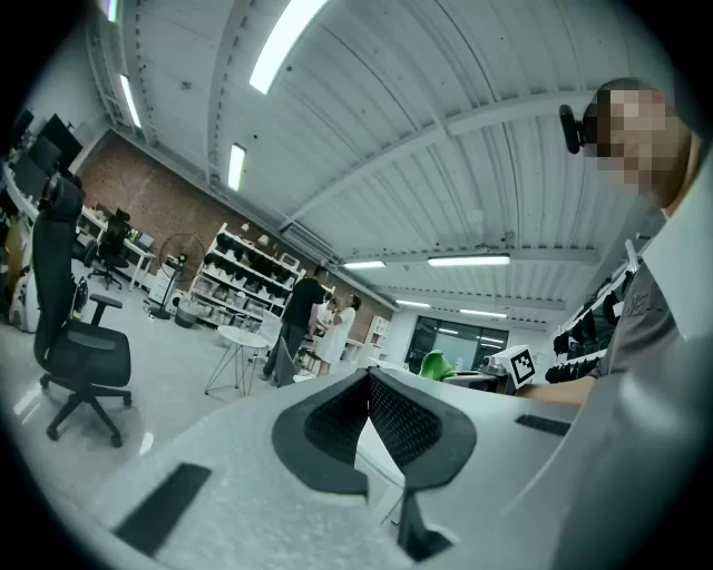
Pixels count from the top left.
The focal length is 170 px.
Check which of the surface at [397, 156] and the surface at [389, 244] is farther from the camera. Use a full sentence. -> Of the surface at [397, 156] and the surface at [389, 244], the one farther from the camera is the surface at [389, 244].
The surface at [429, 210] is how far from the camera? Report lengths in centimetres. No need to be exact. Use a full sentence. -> The photo places the surface at [429, 210] at a depth of 210 cm.
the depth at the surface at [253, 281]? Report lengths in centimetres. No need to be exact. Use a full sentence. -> Looking through the camera, the surface at [253, 281] is about 318 cm away.
